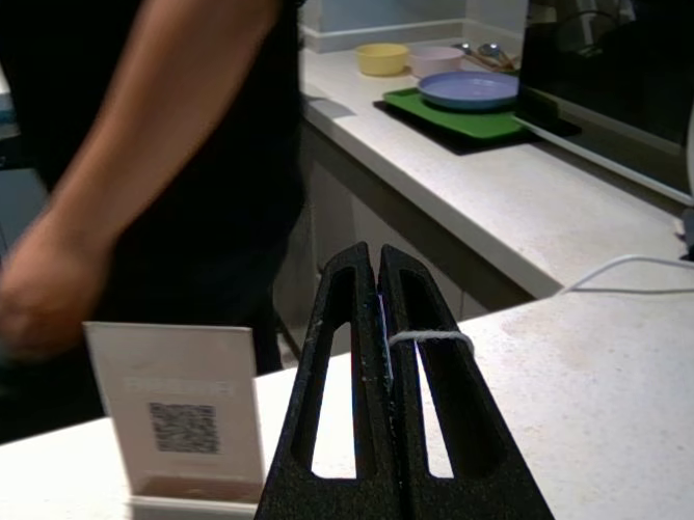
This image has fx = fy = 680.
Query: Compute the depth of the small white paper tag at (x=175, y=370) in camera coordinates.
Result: 41.9 centimeters
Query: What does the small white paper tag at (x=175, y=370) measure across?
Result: 9.8 centimeters
